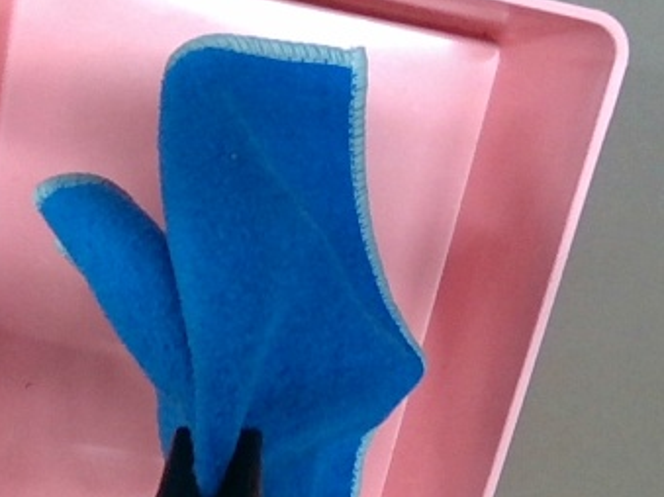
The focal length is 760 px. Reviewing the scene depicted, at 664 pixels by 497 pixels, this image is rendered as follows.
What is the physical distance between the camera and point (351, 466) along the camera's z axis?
7.87 inches

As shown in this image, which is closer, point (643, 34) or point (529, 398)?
point (643, 34)

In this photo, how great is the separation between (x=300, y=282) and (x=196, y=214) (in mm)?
30

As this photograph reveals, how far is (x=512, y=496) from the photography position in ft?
1.378

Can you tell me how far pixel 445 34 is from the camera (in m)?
0.345

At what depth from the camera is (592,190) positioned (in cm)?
37.4

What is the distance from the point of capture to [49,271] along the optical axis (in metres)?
0.359

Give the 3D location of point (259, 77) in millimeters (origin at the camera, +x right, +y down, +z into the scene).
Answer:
(-18, -43, 188)

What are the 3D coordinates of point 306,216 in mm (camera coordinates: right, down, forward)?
(-7, -8, 187)

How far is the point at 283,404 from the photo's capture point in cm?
18.0

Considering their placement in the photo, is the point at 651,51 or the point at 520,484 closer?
the point at 651,51

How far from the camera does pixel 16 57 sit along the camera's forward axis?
328 mm

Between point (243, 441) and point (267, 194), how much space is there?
2.34 inches

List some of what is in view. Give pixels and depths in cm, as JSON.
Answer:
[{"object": "cloth", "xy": [265, 286], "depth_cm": 18.0}]

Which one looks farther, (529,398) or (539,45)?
(529,398)

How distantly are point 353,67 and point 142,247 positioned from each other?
0.233ft

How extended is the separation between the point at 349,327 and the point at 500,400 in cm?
13.6

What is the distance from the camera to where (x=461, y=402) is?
341 mm
